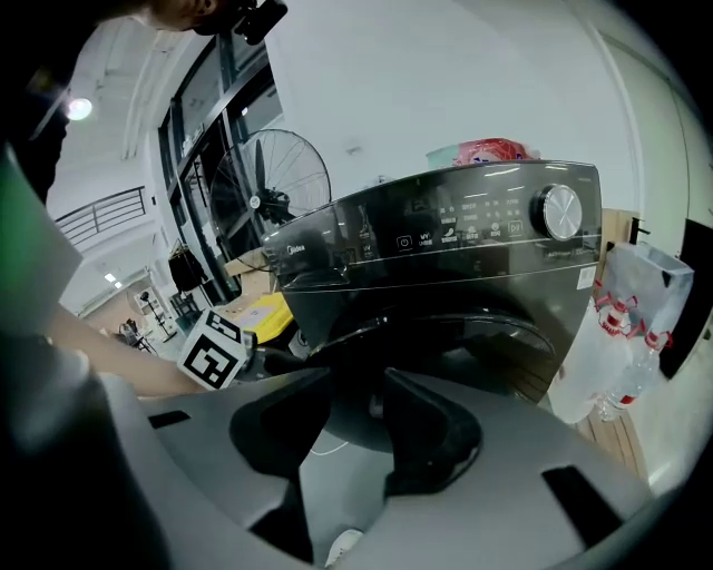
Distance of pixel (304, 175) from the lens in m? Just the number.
0.722
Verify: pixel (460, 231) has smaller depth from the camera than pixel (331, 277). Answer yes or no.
Yes
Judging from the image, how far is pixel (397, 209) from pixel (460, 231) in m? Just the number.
0.077
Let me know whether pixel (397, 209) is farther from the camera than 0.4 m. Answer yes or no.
No
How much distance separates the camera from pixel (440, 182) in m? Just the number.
0.156
